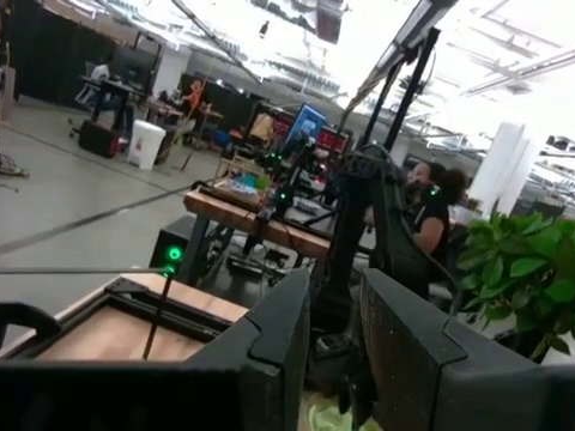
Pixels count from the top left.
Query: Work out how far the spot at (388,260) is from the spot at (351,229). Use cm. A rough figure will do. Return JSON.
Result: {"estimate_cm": 18}
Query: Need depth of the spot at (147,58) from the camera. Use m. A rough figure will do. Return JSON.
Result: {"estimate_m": 5.23}
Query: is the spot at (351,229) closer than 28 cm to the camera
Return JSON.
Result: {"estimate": false}
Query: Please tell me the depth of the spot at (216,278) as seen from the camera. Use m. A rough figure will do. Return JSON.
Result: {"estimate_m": 2.64}
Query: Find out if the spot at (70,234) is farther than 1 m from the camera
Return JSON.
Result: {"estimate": true}
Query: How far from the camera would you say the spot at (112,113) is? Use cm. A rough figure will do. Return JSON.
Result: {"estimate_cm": 531}
